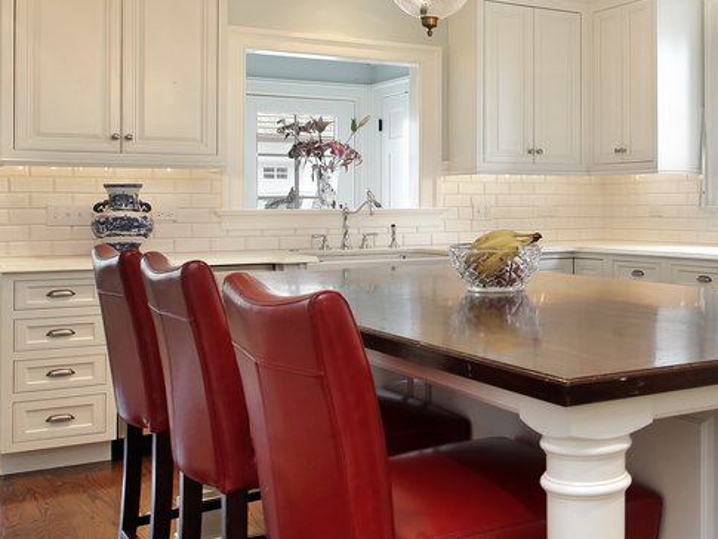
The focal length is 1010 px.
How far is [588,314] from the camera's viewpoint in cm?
207

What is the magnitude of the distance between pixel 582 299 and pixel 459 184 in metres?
3.60

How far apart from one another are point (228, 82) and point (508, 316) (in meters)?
3.58

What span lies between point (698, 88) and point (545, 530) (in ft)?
14.2

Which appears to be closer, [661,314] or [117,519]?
[661,314]

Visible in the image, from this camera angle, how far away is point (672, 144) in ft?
17.5

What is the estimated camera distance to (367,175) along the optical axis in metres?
7.86

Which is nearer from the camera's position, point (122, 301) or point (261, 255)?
point (122, 301)

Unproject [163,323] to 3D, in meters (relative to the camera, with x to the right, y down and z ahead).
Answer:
(-0.39, 0.11, 2.31)

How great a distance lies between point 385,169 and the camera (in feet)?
24.7

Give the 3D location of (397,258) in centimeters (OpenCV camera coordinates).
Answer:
(23, -6, 542)

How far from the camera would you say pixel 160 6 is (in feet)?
16.3

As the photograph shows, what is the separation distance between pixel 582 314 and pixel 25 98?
338 centimetres

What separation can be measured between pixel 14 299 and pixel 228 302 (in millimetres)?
3095

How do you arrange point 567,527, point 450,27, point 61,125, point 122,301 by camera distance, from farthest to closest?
point 450,27 → point 61,125 → point 122,301 → point 567,527

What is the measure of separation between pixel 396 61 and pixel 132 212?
1661mm

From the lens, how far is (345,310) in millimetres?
1492

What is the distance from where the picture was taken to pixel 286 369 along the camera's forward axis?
1.58 meters

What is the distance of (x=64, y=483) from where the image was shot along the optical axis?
4509 millimetres

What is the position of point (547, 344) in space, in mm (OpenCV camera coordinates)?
(313, 125, 1652)

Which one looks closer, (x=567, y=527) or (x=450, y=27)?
(x=567, y=527)

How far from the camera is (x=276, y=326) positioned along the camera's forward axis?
5.15 ft

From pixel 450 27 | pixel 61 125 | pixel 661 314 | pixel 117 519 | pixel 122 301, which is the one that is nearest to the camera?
pixel 661 314
